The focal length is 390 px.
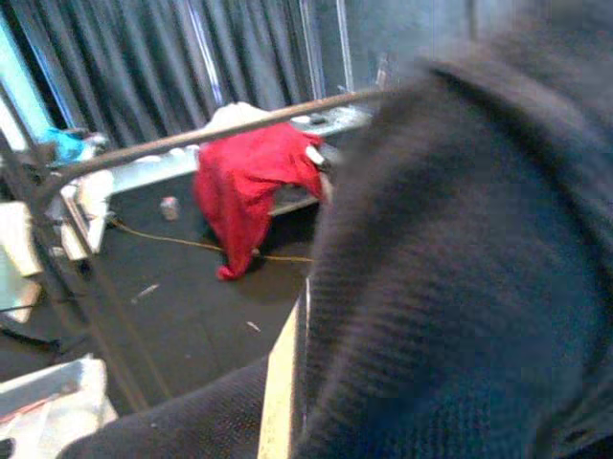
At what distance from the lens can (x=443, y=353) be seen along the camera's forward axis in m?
0.087

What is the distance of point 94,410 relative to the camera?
90.7 cm

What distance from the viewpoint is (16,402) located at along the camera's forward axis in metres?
0.903

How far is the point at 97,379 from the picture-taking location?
974 mm

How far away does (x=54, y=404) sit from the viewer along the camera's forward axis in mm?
887
